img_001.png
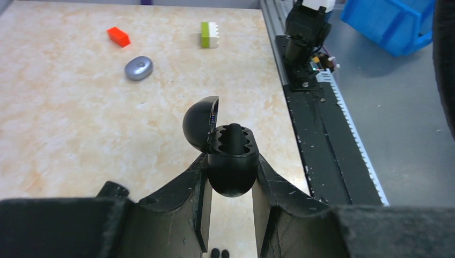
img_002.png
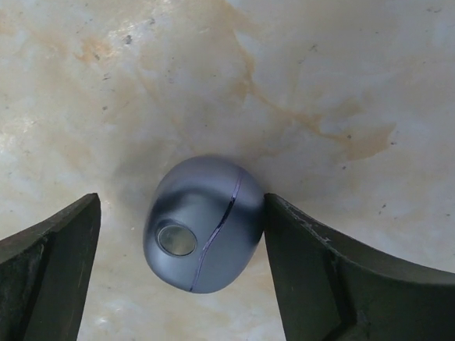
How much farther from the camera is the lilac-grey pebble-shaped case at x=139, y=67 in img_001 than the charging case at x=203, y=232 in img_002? 14.5 in
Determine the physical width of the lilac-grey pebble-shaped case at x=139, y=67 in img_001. about 2.5 in
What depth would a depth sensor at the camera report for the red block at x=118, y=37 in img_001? about 21.8 in
